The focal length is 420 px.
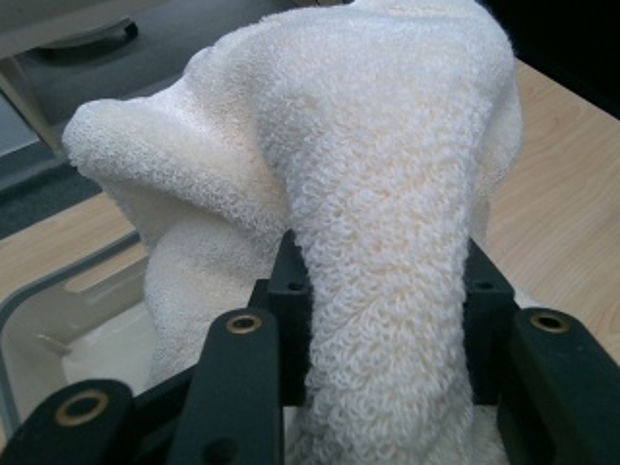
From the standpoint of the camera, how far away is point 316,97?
0.305 feet

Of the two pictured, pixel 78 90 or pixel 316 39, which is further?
pixel 78 90

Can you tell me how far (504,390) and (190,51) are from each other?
1877mm

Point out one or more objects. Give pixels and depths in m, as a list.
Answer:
- towel [345, 126]: 0.088 m

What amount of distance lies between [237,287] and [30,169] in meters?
1.561

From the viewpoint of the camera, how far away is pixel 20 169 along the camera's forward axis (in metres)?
1.406

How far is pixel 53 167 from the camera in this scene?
4.602 feet

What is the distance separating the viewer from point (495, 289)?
7.7 centimetres

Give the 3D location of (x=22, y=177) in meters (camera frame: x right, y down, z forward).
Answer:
(-0.924, -0.178, 1.389)

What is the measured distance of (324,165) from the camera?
87mm

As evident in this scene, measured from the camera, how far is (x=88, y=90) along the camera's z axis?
5.275ft

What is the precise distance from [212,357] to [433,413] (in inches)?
1.45

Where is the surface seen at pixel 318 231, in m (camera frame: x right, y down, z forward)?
(0.002, 0.000, 0.084)

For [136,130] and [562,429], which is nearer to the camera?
[562,429]

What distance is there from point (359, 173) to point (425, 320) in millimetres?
31

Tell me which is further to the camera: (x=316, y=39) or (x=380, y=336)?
(x=316, y=39)

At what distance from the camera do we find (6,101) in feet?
4.130

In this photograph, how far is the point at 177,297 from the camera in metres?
0.142
